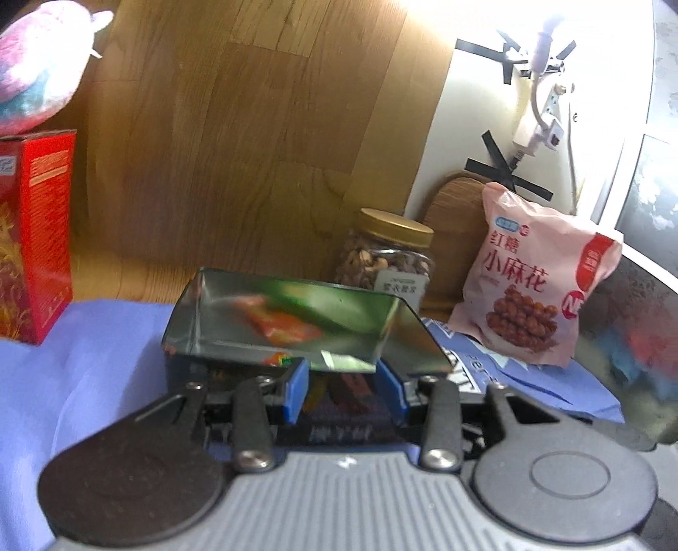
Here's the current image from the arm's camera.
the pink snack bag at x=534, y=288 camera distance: 380 mm.
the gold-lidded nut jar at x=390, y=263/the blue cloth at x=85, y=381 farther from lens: The gold-lidded nut jar.
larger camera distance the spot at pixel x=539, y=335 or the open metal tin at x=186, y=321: The spot at pixel x=539, y=335.
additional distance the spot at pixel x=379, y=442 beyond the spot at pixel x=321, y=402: 37 mm.
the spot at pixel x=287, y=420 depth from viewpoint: 96 mm.
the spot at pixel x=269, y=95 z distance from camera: 279 mm.
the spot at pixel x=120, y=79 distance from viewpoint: 210 mm.
